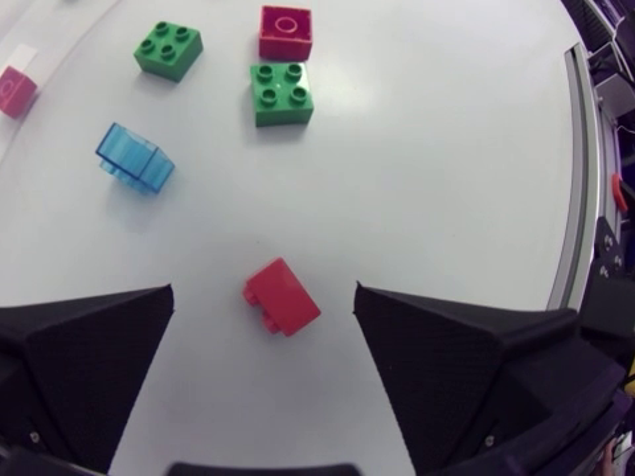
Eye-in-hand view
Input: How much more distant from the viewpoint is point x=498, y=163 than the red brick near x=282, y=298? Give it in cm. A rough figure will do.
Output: about 7cm
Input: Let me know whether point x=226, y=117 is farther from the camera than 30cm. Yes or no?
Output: no
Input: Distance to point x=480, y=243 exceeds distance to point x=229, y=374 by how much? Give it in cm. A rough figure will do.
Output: about 4cm
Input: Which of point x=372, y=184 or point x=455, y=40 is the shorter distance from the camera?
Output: point x=372, y=184
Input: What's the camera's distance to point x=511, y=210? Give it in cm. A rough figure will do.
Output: about 20cm
